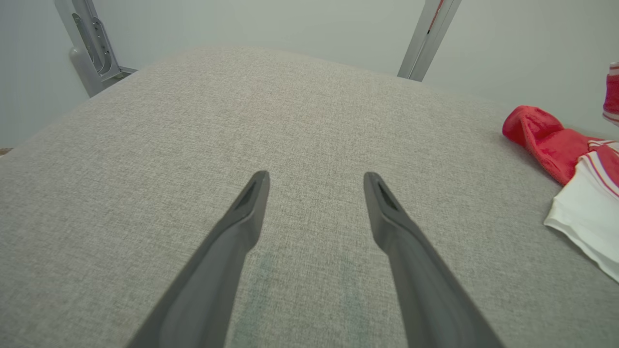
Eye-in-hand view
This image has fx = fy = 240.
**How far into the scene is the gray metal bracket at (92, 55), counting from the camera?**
766 mm

